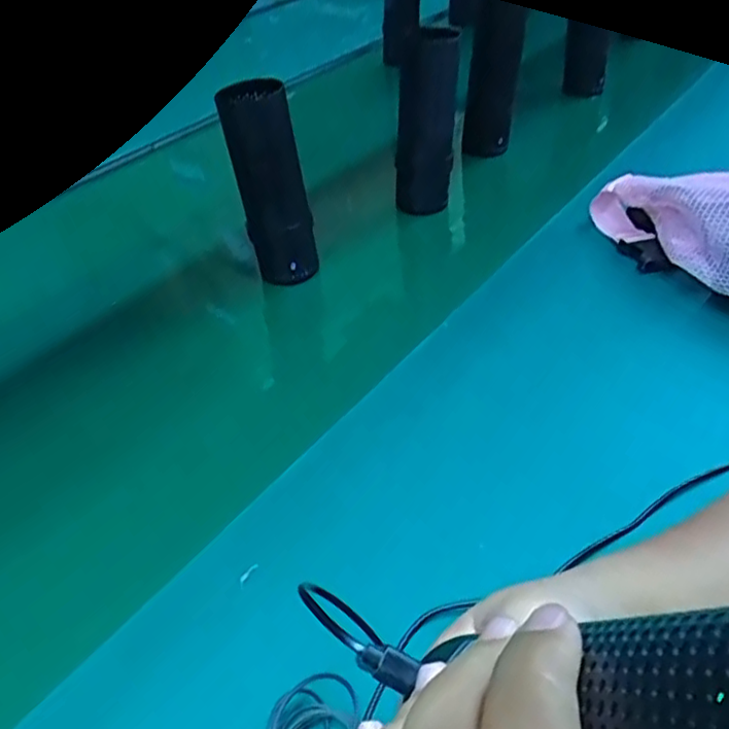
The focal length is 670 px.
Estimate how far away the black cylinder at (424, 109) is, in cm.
63.6
